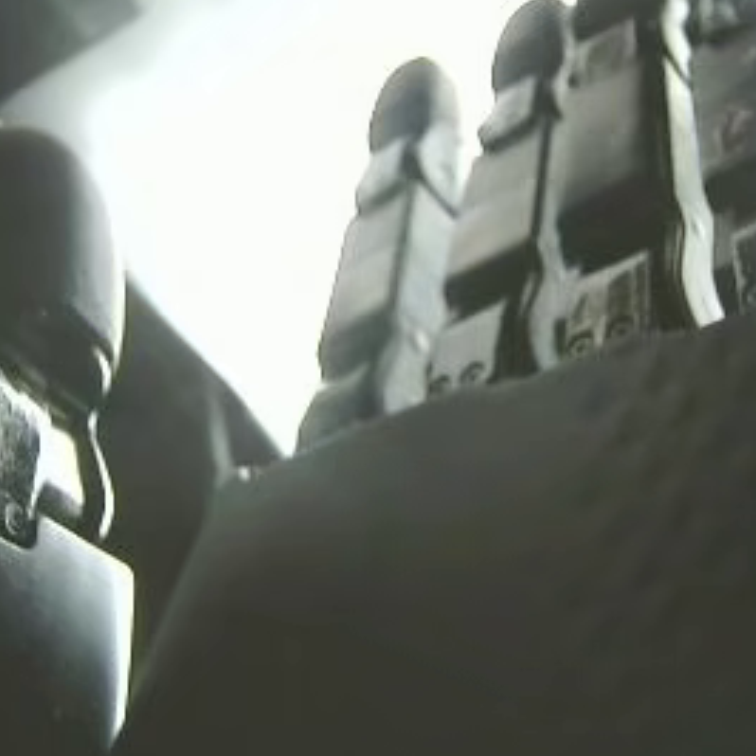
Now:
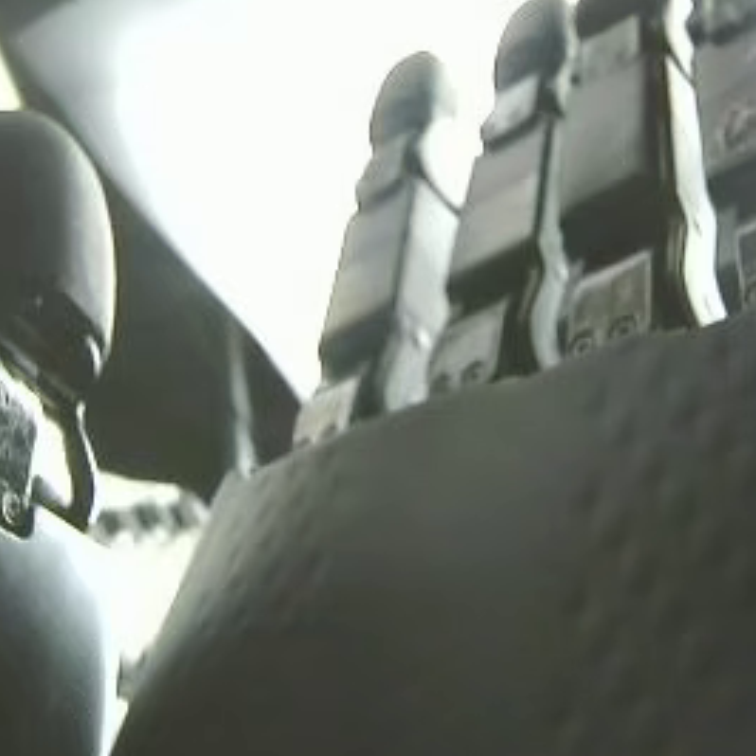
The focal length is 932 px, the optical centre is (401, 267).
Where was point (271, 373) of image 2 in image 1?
[252, 429]
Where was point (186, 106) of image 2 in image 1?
[161, 168]
